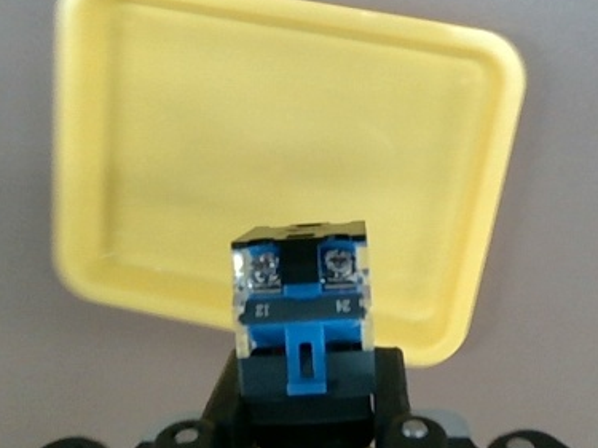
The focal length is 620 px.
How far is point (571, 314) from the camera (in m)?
0.48
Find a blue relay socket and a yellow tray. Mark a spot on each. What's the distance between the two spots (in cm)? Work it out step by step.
Blue relay socket: at (305, 334), depth ≈ 12.4 cm
Yellow tray: at (219, 113), depth ≈ 47.1 cm
Offset in the image plane ≈ 11.7 cm
Depth offset = 47.1 - 12.4 = 34.7 cm
Straight-line distance = √(offset in the image plane² + depth offset²) = √(11.7² + 34.7²) = 36.6 cm
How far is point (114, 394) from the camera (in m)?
0.56
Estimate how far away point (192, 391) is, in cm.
54.6
